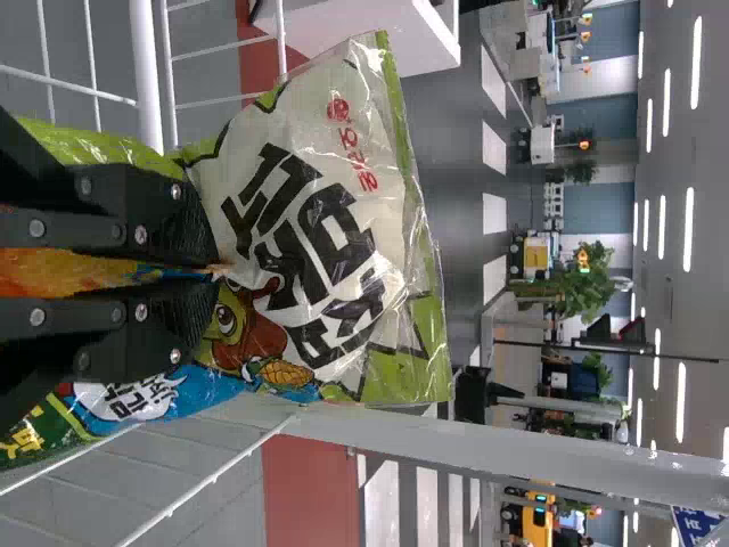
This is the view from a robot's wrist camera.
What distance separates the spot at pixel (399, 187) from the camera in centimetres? 19.9 centimeters
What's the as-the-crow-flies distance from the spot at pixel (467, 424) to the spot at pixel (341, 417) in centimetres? 6.3 centimeters
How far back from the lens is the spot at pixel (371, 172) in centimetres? 19.3 centimeters
